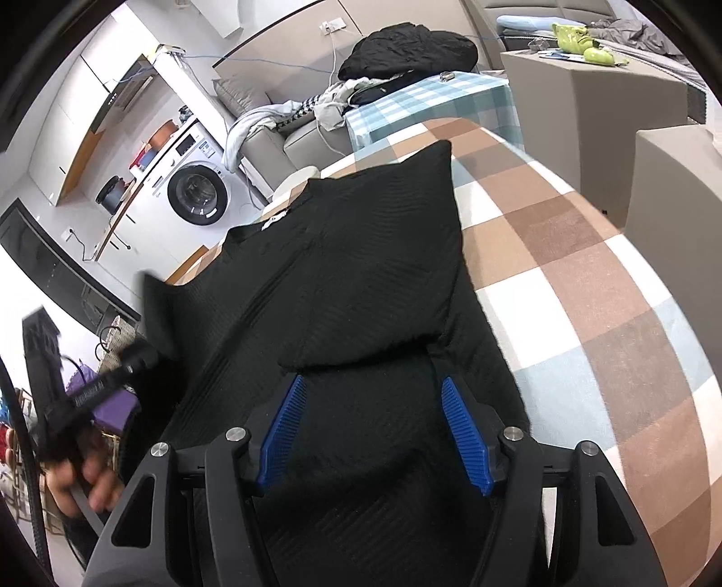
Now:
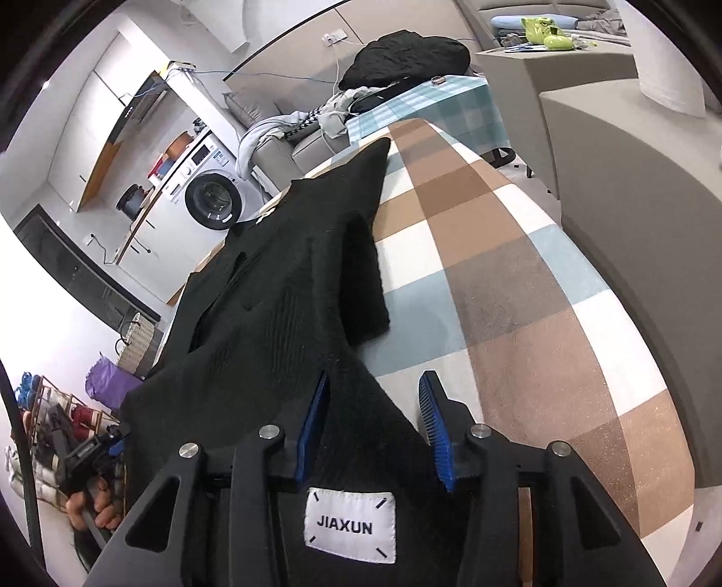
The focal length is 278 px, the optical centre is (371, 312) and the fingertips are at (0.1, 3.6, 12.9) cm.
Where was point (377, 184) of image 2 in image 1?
[450, 199]
